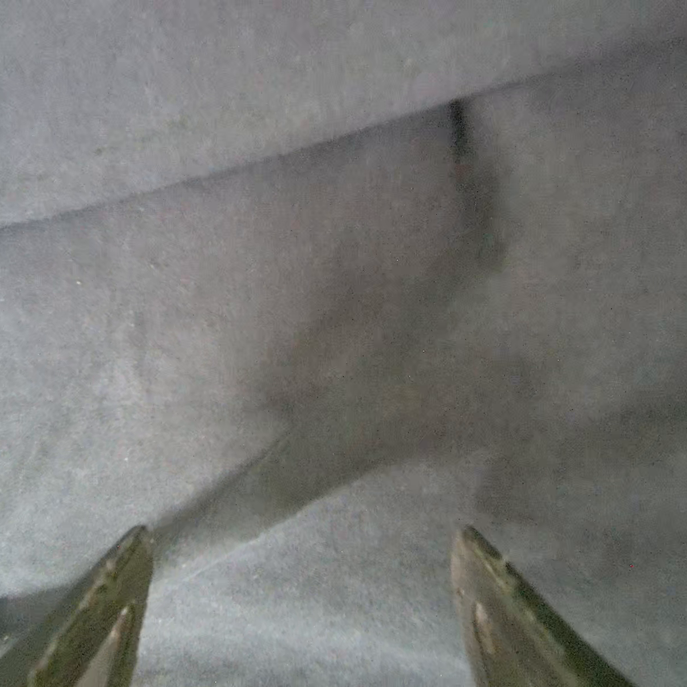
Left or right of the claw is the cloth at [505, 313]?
right
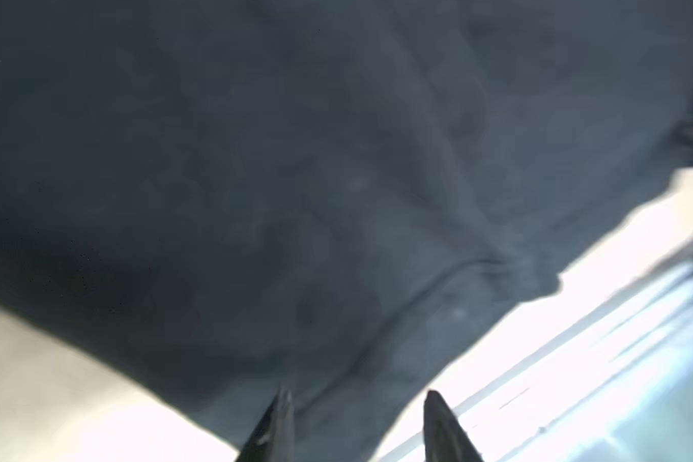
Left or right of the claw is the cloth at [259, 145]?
left
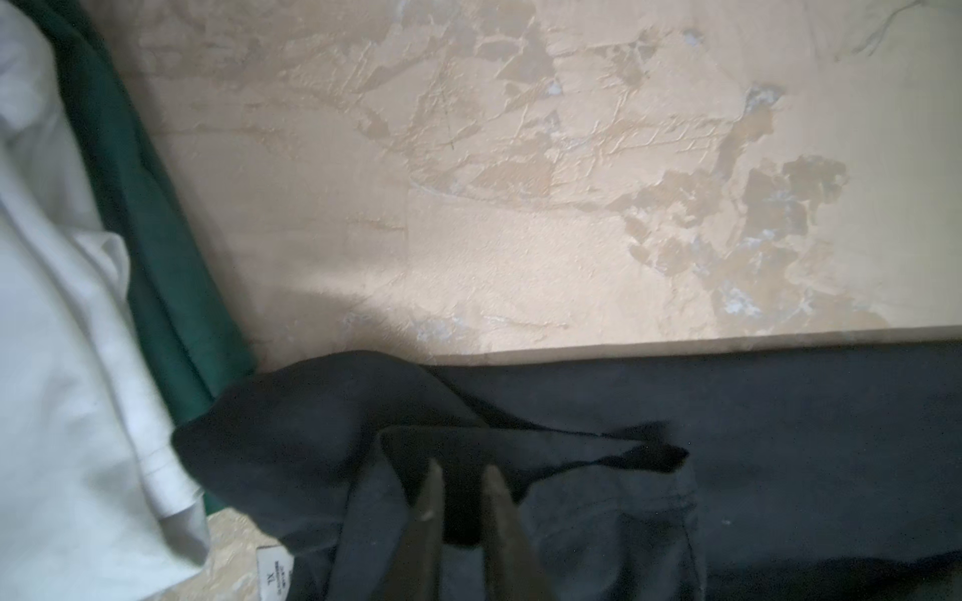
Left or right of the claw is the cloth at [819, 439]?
right
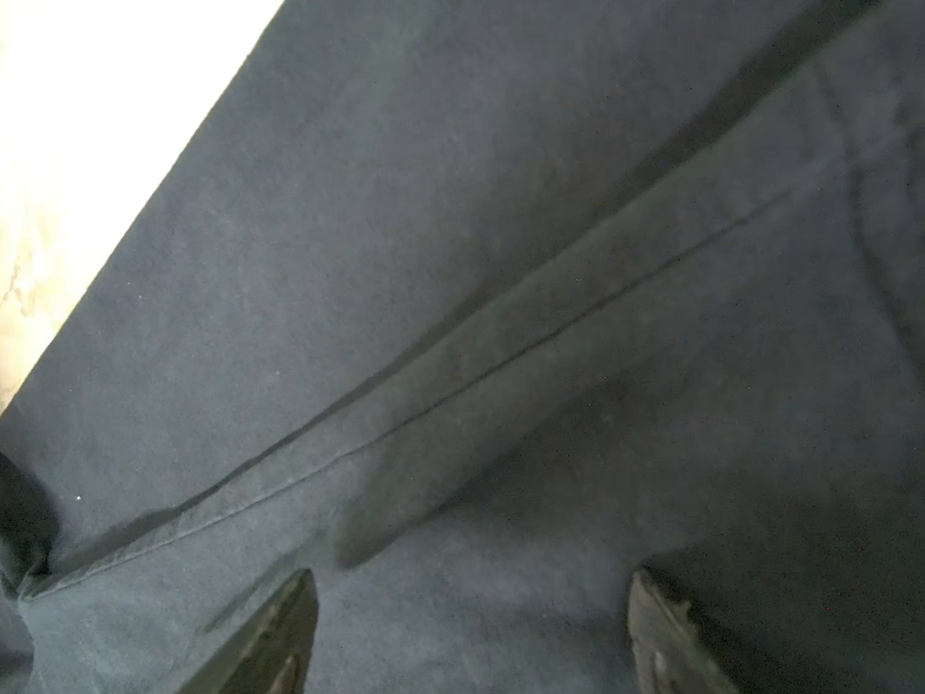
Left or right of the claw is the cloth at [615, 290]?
right
